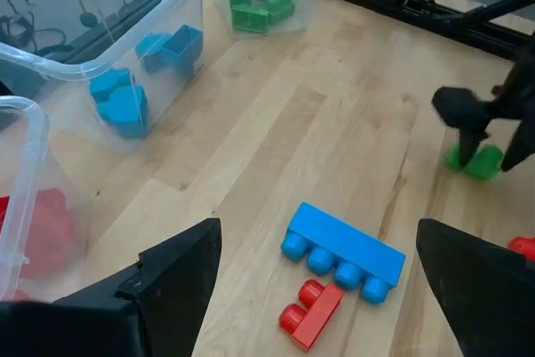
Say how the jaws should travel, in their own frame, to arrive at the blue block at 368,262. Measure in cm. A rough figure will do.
right 8 / down 14 / forward 20

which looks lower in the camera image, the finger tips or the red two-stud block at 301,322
the red two-stud block at 301,322

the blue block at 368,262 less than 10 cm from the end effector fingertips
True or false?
false

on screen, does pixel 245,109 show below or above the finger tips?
above

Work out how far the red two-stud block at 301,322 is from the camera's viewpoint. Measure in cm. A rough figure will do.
31

